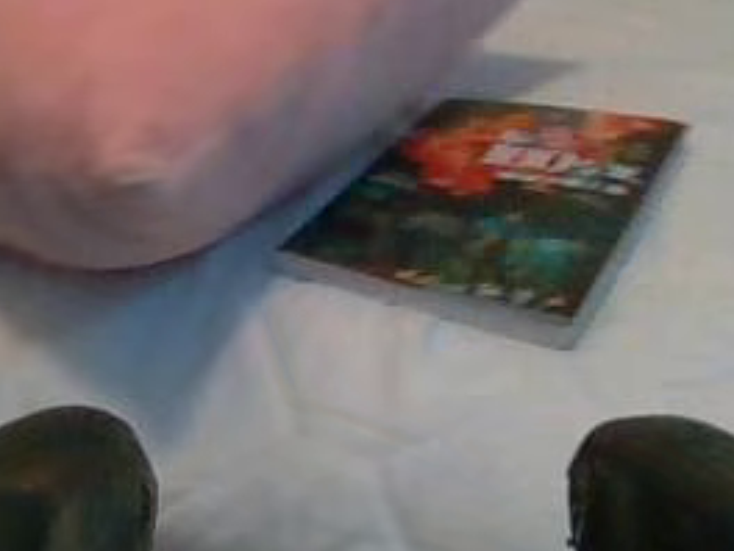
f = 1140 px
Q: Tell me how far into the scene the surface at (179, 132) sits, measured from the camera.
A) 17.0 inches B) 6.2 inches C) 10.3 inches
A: A) 17.0 inches
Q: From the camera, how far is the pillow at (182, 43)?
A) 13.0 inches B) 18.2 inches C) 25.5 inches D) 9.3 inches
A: B) 18.2 inches
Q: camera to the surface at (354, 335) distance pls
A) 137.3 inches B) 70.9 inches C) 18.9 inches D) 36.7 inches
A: C) 18.9 inches
